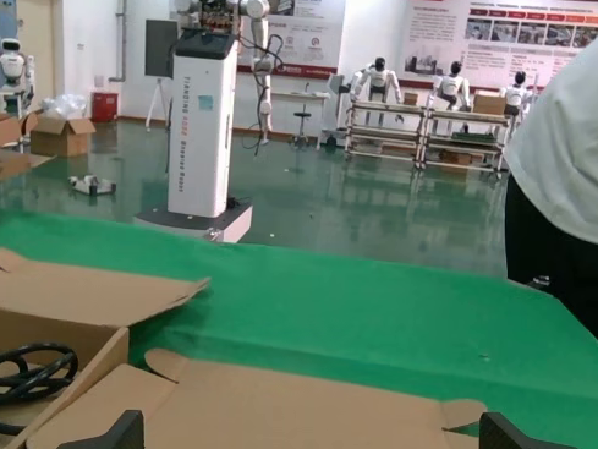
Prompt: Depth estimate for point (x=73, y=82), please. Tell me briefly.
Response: From the viewpoint of this photo, point (x=73, y=82) is 6.50m away.

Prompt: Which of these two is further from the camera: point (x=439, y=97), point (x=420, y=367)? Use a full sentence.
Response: Looking at point (x=439, y=97) and point (x=420, y=367), the one further back is point (x=439, y=97).

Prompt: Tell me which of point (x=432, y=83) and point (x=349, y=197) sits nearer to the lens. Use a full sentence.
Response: For point (x=432, y=83) versus point (x=349, y=197), closer to the camera is point (x=349, y=197).

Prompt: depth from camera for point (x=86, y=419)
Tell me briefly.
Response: The camera sees point (x=86, y=419) at a depth of 0.32m.

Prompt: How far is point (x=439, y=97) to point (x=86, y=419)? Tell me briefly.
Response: The distance from point (x=439, y=97) to point (x=86, y=419) is 6.71m.

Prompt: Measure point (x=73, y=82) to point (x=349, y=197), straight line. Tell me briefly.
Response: The distance from point (x=73, y=82) to point (x=349, y=197) is 4.39m.

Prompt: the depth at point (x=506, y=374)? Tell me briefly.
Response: The image puts point (x=506, y=374) at a depth of 0.52m.

